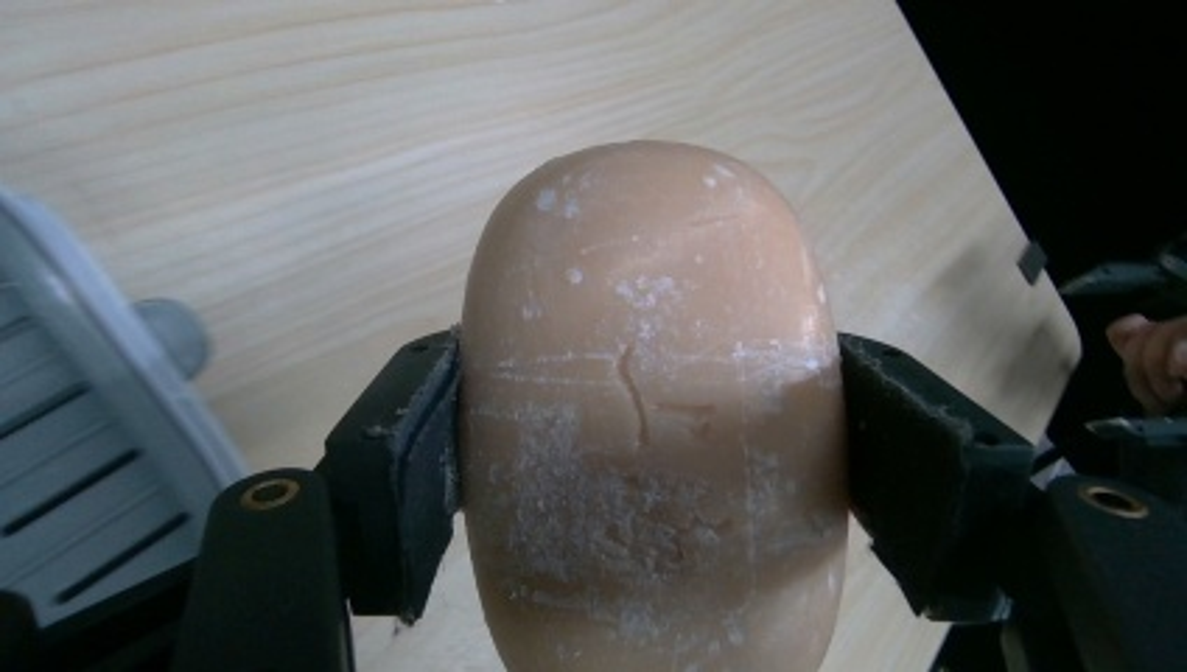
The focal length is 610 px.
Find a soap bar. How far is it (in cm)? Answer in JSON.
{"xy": [653, 407], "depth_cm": 7.8}
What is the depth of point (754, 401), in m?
0.08
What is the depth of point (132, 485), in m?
0.15
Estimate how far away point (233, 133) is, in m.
0.19
